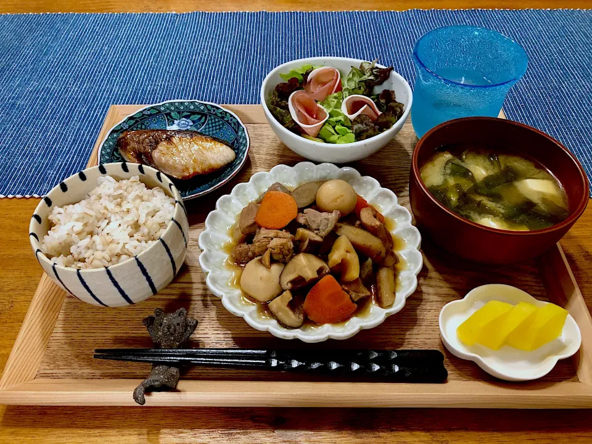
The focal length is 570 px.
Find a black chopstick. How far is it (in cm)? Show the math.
Pixel: (298, 361)
Opposite edges: (96, 353), (444, 368)
Size in the image = √((444 − 96)² + (368 − 353)²) = 348 px
Physical size ≈ 22.8 cm
Distance from the camera = focal length × physical size / size in the image = 570 × 22.8 / 348 = 37.3 cm
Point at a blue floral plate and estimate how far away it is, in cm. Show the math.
Pixel: (186, 121)
Opposite edges: (113, 126), (248, 146)
Size in the image = √((248 − 113)² + (146 − 126)²) = 136 px
Physical size ≈ 12.4 cm
Distance from the camera = focal length × physical size / size in the image = 570 × 12.4 / 136 = 52.0 cm
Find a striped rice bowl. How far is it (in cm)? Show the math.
Pixel: (111, 234)
Opposite edges: (31, 246), (187, 221)
Size in the image = √((187 − 31)² + (246 − 221)²) = 158 px
Physical size ≈ 10.7 cm
Distance from the camera = focal length × physical size / size in the image = 570 × 10.7 / 158 = 38.6 cm
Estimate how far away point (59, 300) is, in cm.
41.9
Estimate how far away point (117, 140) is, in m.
0.496
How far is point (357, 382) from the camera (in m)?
0.376
